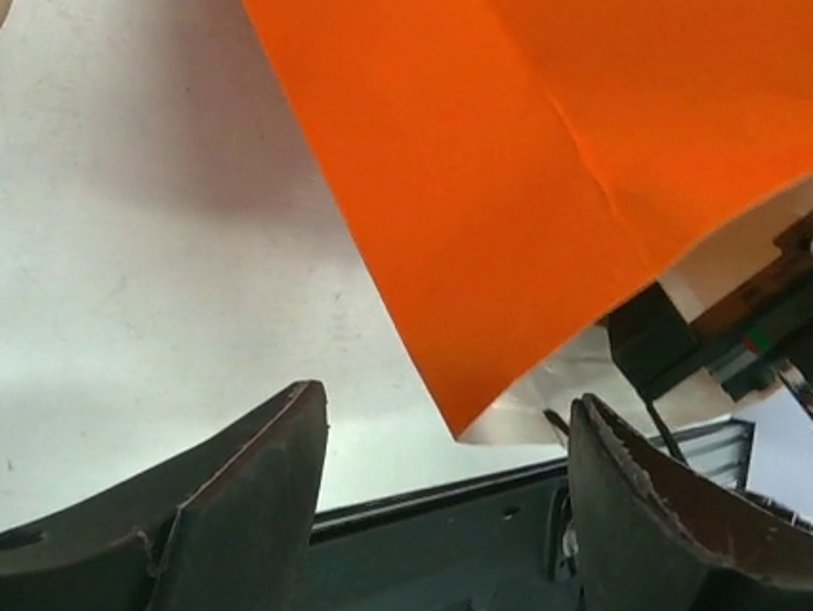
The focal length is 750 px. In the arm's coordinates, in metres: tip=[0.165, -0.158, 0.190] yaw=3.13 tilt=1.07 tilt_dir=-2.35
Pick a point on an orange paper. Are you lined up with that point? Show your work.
Orange paper: at (554, 54)
Where the gripper would land if lowered vertically: (55, 290)
Offset right in the image ~ 0.028 m
Offset up in the image ~ 0.067 m
Image right, in the arm's axes = (cos(yaw), sin(yaw)) = (cos(3.13), sin(3.13)) = (-1.000, 0.012)
Image up, in the arm's axes = (-sin(yaw), cos(yaw)) = (-0.012, -1.000)
Move = offset right * image right + offset up * image up = 0.028 * (-1.000, 0.012) + 0.067 * (-0.012, -1.000) = (-0.029, -0.067) m
New position = tip + move = (0.165, -0.158) + (-0.029, -0.067) = (0.136, -0.225) m
Length of the move = sqrt((-0.029)**2 + (-0.067)**2) = 0.073 m
Lined up (within 0.02 m)? 0.073 >= 0.02, so no
